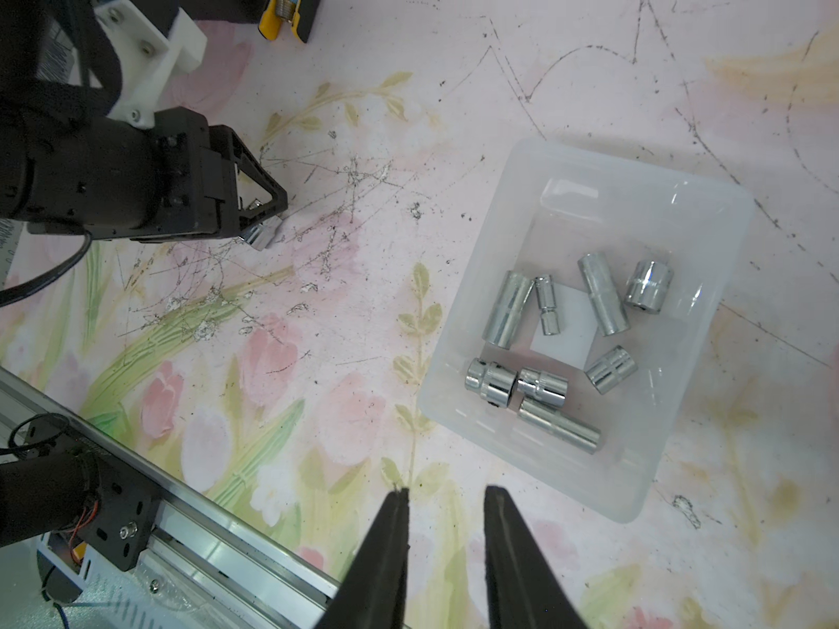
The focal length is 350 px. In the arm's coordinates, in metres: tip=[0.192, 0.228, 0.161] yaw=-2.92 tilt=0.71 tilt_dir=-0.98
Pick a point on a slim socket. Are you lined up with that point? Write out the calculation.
Slim socket: at (505, 317)
Spot straight below the gripper: (510, 432)
Gap right in the picture: about 0.000 m
Gap up in the picture: about 0.070 m
Picture right, in the arm's axes = (cos(yaw), sin(yaw)) = (cos(-2.92), sin(-2.92)) = (-0.976, -0.220)
Picture up, in the arm's axes = (-sin(yaw), cos(yaw)) = (0.220, -0.976)
Move = gap right * picture right + gap up * picture up = 0.000 * (-0.976, -0.220) + 0.070 * (0.220, -0.976) = (0.015, -0.068) m
Target = tip + move = (0.192, 0.228) + (0.015, -0.068) = (0.207, 0.160) m
Length of the move = sqrt(0.015^2 + (-0.068)^2) = 0.070 m
Lined up (within 0.02 m)? 0.070 >= 0.02, so no
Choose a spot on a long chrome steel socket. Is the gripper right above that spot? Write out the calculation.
Long chrome steel socket: at (606, 302)
Spot straight below the gripper: (510, 432)
Gap right in the picture: about 0.061 m
Gap up in the picture: about 0.075 m
Picture right, in the arm's axes = (cos(yaw), sin(yaw)) = (cos(-2.92), sin(-2.92)) = (-0.976, -0.220)
Picture up, in the arm's axes = (-sin(yaw), cos(yaw)) = (0.220, -0.976)
Move = gap right * picture right + gap up * picture up = 0.061 * (-0.976, -0.220) + 0.075 * (0.220, -0.976) = (-0.043, -0.087) m
Target = tip + move = (0.192, 0.228) + (-0.043, -0.087) = (0.149, 0.141) m
Length of the move = sqrt((-0.043)^2 + (-0.087)^2) = 0.097 m
Lined up (within 0.02 m)? 0.097 >= 0.02, so no
